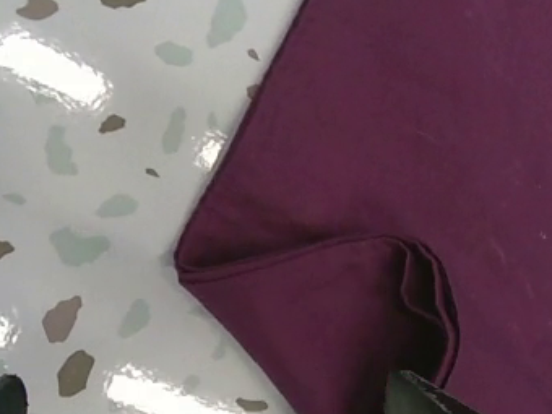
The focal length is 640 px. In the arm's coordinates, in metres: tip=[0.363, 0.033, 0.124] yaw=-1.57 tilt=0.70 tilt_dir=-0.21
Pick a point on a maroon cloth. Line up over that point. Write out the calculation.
Maroon cloth: pixel (499, 54)
Going straight down, the gripper lands at: (168, 296)
Gap right in the picture ≈ 0.138 m
Gap up in the picture ≈ 0.100 m
Picture right, in the arm's axes = (cos(yaw), sin(yaw)) = (cos(-1.57), sin(-1.57)) = (0.001, -1.000)
Picture up, in the arm's axes = (-sin(yaw), cos(yaw)) = (1.000, 0.001)
Move = gap right · picture right + gap up · picture up = 0.138 · (0.001, -1.000) + 0.100 · (1.000, 0.001) = (0.100, -0.138) m
New position = tip + move = (0.363, 0.033) + (0.100, -0.138) = (0.463, -0.105) m
Distance to move = √(0.100² + (-0.138)²) = 0.170 m
Lined up before moving (within 0.02 m)? 0.170 ≥ 0.02, so no
